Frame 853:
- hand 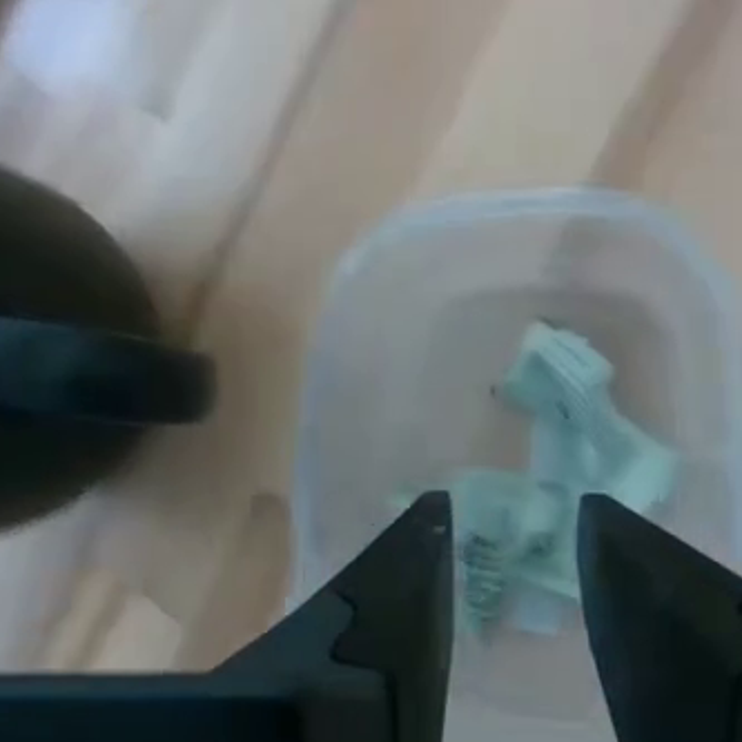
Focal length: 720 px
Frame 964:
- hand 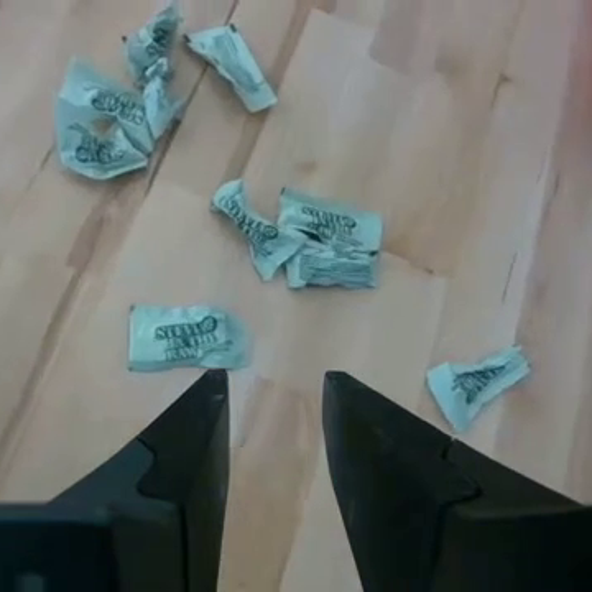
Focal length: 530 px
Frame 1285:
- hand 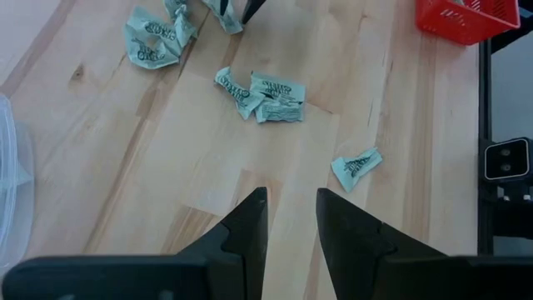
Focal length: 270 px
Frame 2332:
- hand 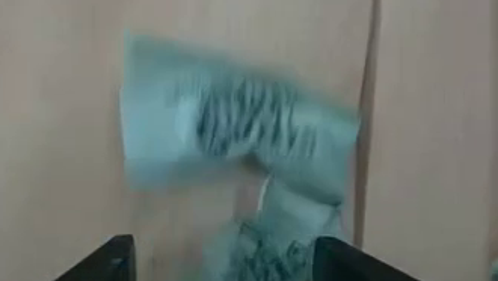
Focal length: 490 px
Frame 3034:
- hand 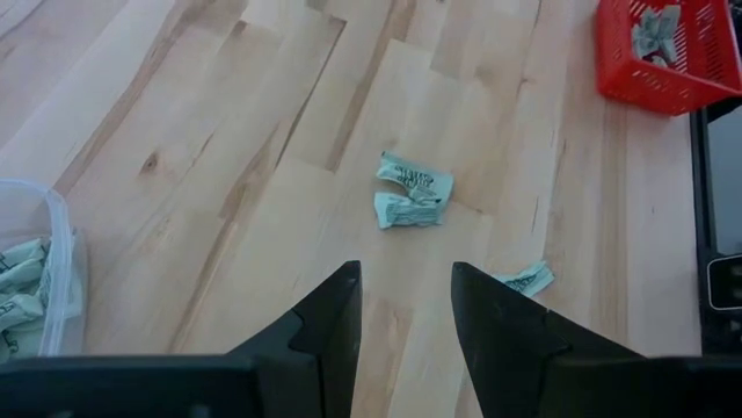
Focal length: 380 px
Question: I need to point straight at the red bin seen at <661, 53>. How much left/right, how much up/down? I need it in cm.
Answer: 29.2 cm right; 8.0 cm up

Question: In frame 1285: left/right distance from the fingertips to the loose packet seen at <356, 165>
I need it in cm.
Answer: 8.2 cm right

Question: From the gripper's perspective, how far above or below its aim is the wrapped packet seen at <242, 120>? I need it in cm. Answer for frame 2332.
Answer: 2.8 cm up

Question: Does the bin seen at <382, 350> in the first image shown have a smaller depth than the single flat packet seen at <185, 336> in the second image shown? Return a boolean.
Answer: true

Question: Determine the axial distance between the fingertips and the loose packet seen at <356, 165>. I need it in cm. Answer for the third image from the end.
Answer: 16.5 cm

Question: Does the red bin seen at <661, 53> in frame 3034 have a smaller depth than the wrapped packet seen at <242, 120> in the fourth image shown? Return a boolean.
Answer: false

